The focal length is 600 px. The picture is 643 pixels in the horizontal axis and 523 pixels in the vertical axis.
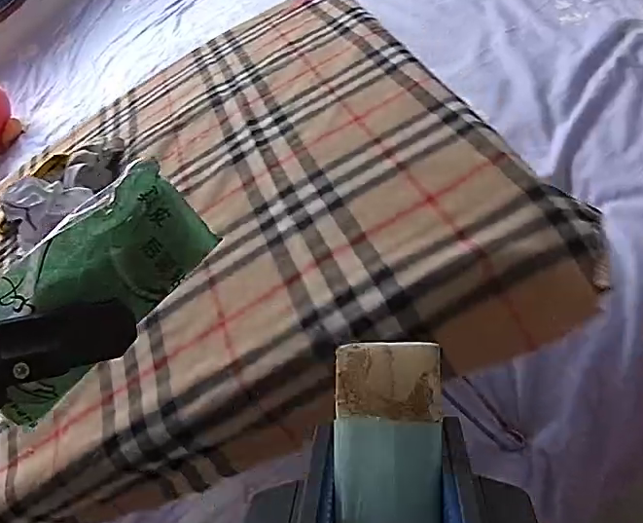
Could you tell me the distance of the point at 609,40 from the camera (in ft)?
2.202

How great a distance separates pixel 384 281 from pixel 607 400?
0.295 metres

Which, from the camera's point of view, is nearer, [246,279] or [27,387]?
[27,387]

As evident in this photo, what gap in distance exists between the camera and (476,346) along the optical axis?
0.719 feet

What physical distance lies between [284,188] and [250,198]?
2.0 cm

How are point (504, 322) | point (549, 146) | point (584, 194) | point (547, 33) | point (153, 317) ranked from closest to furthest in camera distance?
point (504, 322) → point (153, 317) → point (584, 194) → point (549, 146) → point (547, 33)

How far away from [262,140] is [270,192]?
51 mm

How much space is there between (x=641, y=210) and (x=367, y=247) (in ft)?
1.224

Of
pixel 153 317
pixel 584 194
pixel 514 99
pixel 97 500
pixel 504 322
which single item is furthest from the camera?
pixel 514 99

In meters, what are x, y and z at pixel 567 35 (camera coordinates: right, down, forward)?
(0.321, -0.308, 0.715)

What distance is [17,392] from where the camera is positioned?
0.157m

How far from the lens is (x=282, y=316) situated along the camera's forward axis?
243 mm

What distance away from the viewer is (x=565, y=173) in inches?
22.59

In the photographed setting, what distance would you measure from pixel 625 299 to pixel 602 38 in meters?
0.408

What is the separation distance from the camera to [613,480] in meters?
0.429

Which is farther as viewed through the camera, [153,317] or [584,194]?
[584,194]

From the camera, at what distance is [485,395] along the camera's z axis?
0.475m

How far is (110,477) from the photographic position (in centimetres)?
24.0

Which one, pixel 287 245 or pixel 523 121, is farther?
pixel 523 121

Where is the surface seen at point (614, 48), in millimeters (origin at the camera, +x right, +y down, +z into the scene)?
(362, -276, 659)

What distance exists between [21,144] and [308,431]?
1.276 meters

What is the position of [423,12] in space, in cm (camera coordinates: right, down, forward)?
(15.5, -40.0, 89.1)

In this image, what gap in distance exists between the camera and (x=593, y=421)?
421 mm
